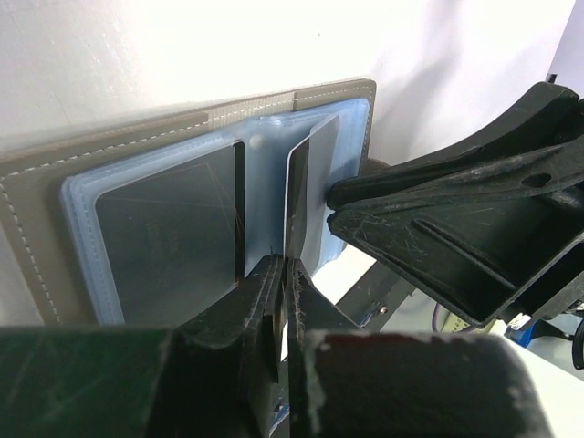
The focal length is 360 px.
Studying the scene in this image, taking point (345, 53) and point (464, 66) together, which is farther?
point (464, 66)

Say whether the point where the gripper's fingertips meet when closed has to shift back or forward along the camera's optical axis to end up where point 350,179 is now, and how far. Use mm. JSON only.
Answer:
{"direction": "forward", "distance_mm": 28}

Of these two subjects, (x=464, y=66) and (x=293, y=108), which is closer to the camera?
(x=293, y=108)

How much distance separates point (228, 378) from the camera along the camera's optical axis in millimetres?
50

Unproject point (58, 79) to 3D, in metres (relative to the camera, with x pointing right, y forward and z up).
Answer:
(-0.054, 0.081, 0.033)

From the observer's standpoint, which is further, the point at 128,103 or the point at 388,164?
the point at 388,164

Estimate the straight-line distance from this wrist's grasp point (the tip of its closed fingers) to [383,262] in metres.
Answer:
0.045

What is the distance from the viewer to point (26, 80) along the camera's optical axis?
76 millimetres

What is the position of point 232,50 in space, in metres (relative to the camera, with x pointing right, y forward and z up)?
(-0.020, 0.111, 0.054)

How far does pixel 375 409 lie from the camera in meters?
0.029

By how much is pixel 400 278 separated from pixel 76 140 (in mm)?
330

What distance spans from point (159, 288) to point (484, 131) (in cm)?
16.8

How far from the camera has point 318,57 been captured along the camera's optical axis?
14.2 cm

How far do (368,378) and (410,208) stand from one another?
0.411 feet

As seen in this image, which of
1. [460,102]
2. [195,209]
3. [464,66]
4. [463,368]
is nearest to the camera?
[463,368]

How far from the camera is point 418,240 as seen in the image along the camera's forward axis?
15.3 centimetres

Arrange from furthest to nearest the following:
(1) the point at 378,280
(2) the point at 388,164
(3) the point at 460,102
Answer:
(1) the point at 378,280 → (3) the point at 460,102 → (2) the point at 388,164

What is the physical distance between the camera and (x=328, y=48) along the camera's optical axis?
0.472ft

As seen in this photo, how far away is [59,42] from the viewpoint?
0.256 ft

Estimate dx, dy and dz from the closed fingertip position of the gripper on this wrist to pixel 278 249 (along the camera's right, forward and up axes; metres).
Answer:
(-0.003, 0.014, 0.004)

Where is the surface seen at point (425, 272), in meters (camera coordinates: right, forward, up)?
(0.058, 0.160, -0.022)

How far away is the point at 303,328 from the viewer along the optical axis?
0.247 ft

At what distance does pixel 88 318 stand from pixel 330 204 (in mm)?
113

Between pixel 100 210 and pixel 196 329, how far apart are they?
45 millimetres

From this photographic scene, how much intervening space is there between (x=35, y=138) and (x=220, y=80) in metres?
0.054

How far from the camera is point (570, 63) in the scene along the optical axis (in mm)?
529

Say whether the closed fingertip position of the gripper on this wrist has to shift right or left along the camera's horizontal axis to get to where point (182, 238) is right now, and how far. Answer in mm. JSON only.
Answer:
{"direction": "left", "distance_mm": 34}
